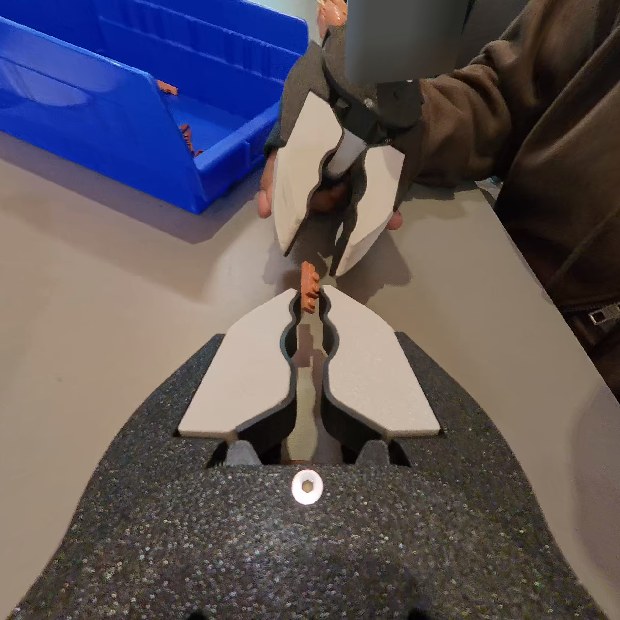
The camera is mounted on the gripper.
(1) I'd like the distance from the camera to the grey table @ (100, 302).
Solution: 178 millimetres
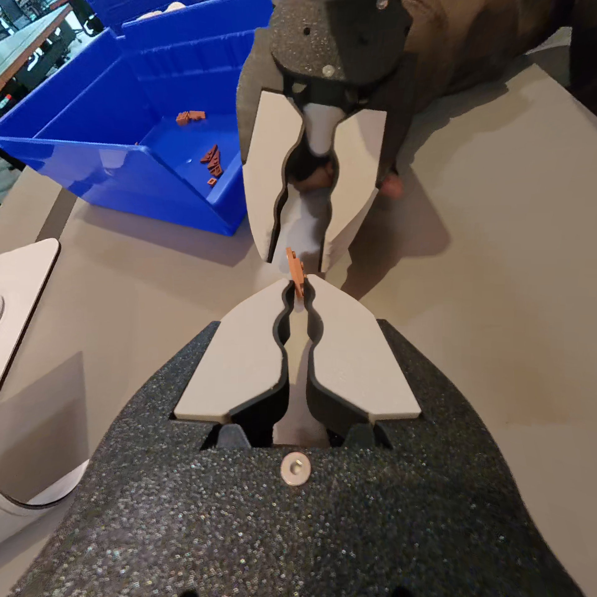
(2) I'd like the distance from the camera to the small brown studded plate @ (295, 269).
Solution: 144 millimetres
